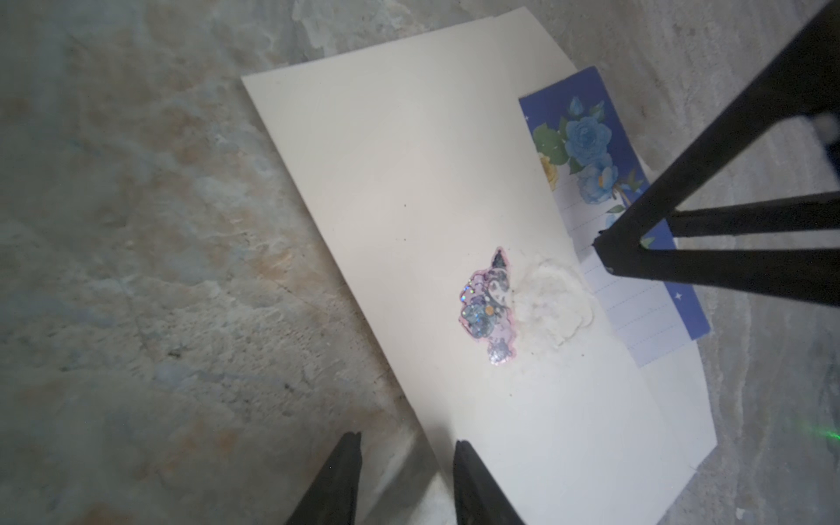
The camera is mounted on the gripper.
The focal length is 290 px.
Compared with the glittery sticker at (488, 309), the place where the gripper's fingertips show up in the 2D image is lower.
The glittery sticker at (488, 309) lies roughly 6 cm from the fingertips.
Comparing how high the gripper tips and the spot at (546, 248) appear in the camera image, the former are lower.
